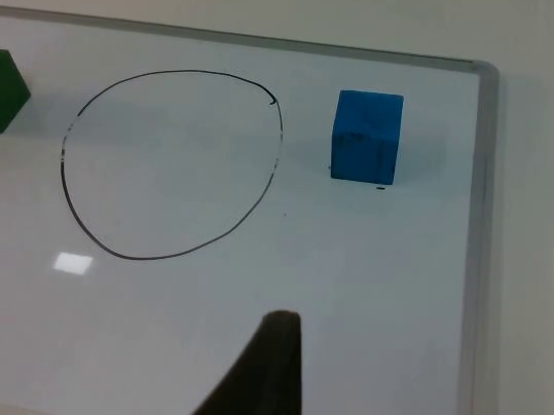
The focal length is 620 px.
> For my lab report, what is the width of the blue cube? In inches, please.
roughly 1.9 inches
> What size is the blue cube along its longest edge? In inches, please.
roughly 2.7 inches
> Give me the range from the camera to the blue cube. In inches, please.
roughly 17.6 inches
